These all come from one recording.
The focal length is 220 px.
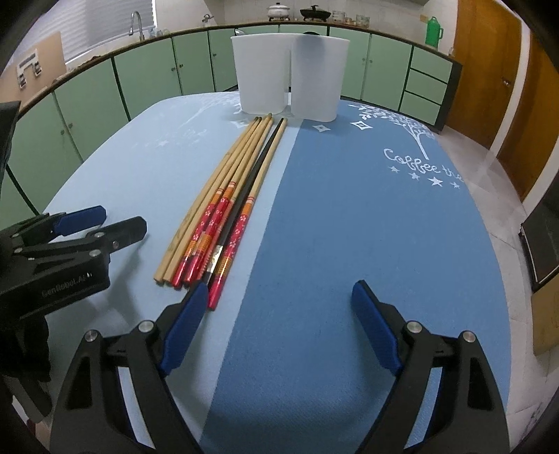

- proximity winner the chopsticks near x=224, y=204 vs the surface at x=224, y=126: chopsticks near x=224, y=204
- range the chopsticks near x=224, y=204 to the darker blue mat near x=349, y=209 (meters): 0.097
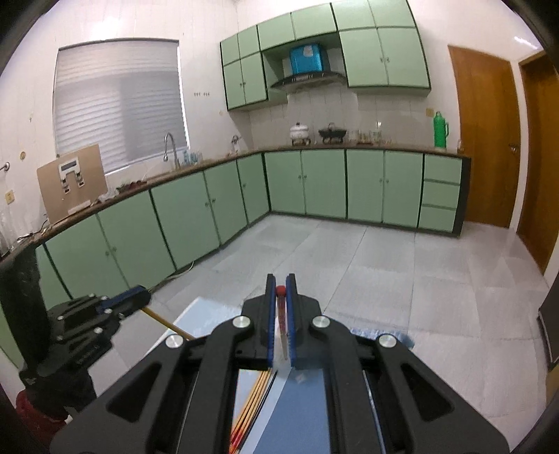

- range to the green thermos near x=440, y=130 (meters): 1.297
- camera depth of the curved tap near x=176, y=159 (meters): 1.796
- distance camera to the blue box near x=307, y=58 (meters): 1.737
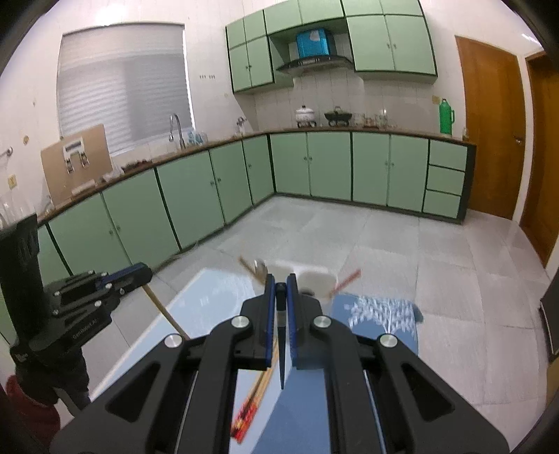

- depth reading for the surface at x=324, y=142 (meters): 1.948
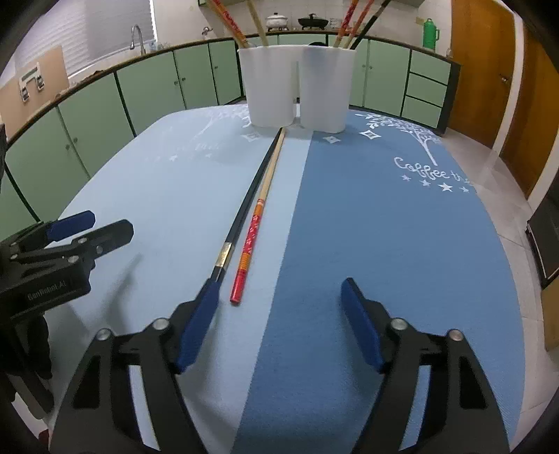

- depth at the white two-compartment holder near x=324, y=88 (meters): 0.221
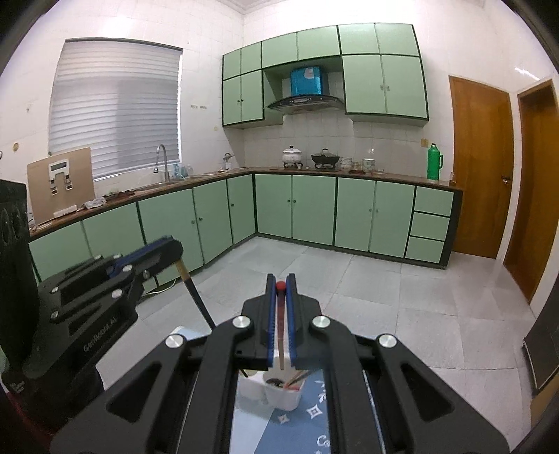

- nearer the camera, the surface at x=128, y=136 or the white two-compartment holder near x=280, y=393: white two-compartment holder near x=280, y=393
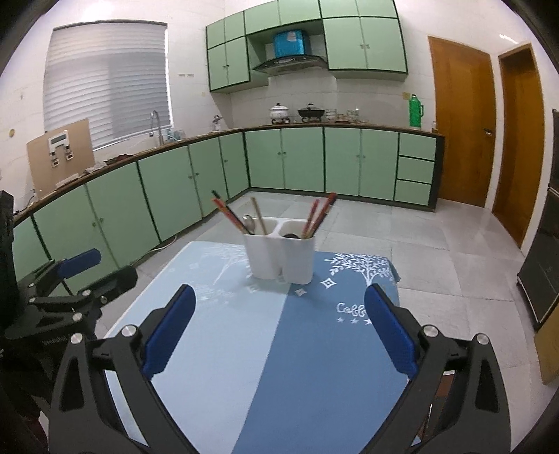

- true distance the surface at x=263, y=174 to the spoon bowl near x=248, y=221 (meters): 2.087
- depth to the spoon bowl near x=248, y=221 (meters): 0.456
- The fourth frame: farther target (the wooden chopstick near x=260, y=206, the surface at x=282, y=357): wooden chopstick near x=260, y=206
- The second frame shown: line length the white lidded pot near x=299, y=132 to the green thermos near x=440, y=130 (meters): 1.465
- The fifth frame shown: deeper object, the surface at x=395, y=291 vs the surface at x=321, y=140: surface at x=321, y=140
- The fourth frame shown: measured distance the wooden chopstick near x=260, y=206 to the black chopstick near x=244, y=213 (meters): 0.014
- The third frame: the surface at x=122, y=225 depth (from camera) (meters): 1.146
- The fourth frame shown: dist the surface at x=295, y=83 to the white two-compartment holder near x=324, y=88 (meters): 0.038
